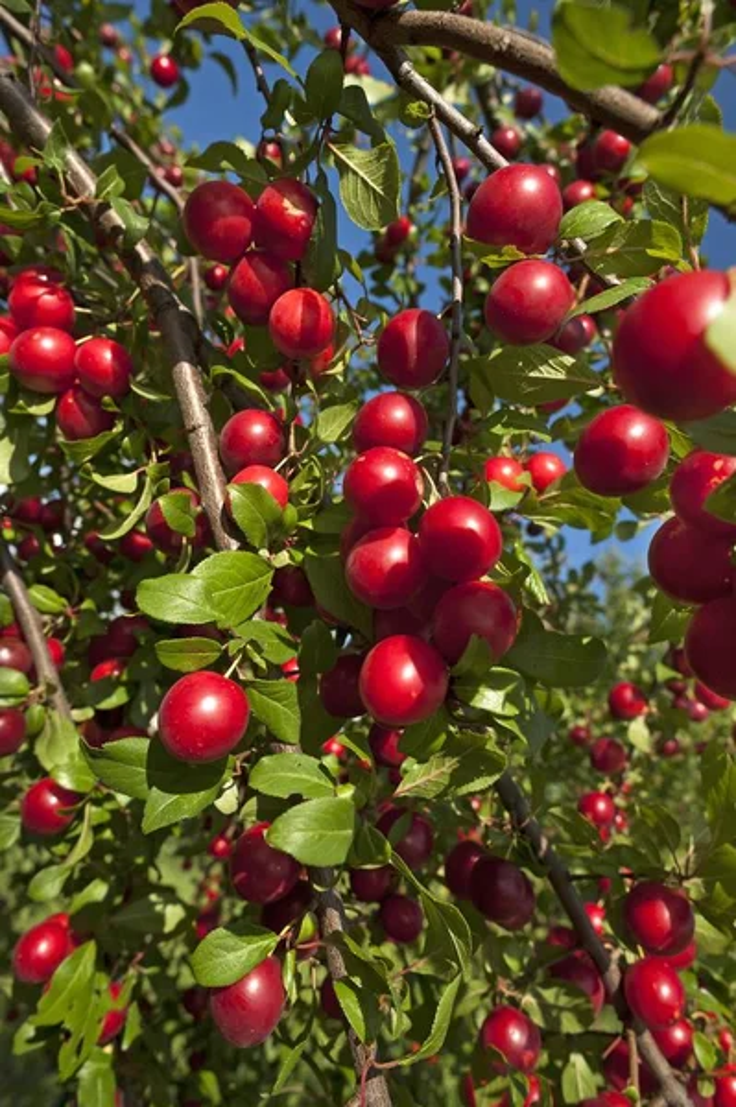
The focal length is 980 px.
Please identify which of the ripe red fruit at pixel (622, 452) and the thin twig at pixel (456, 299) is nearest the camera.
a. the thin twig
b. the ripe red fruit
b
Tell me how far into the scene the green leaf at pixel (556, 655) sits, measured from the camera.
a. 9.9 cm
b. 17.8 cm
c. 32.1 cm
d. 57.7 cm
c
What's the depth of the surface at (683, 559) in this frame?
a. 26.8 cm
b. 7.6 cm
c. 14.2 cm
a
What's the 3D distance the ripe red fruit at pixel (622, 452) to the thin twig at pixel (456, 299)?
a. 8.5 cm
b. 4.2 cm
a
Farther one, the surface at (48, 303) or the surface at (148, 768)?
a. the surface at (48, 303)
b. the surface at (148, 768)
a
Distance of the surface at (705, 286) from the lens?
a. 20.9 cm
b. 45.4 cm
a
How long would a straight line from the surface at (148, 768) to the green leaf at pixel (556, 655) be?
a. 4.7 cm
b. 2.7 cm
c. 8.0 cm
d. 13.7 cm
d
